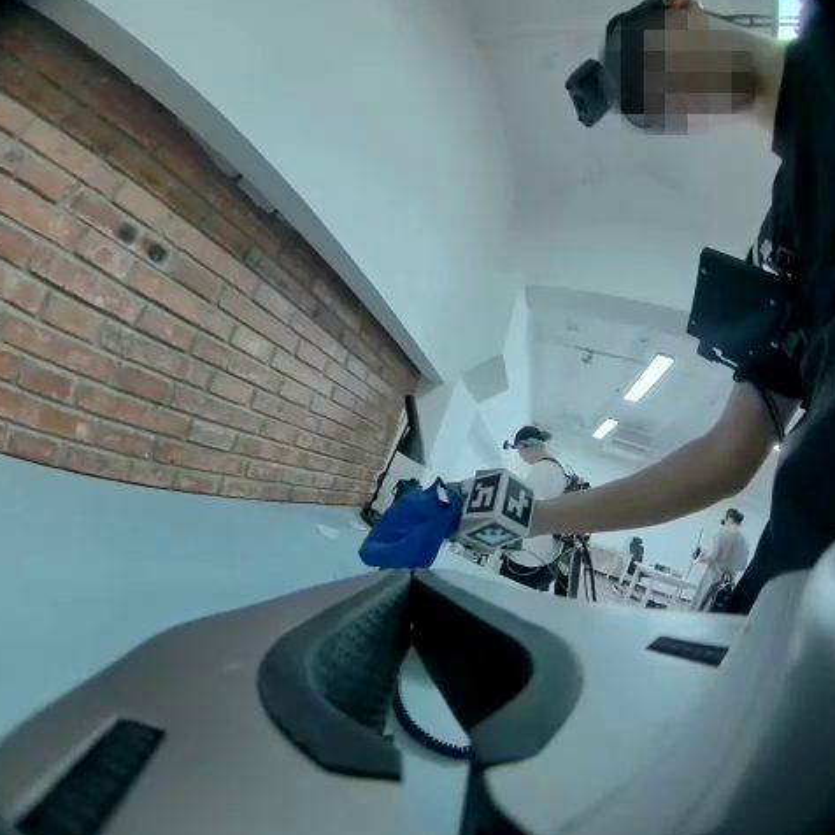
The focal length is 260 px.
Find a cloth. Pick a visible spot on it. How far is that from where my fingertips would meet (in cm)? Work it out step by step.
Where the fingertips would meet: pixel (426, 558), depth ~ 11.0 cm
Cloth: pixel (406, 539), depth ~ 38.2 cm
Forward = object depth - fingertip depth = 38.2 - 11.0 = 27.2 cm
Right of the fingertips ~ -1.1 cm
Down from the fingertips ~ 10.0 cm
Total distance = sqrt(forward**2 + right**2 + down**2) = sqrt(27.2**2 + (-1.1)**2 + 10.0**2) = 29.0 cm
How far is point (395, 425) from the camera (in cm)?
120.6
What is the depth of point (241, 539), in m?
0.460
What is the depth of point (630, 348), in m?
2.416
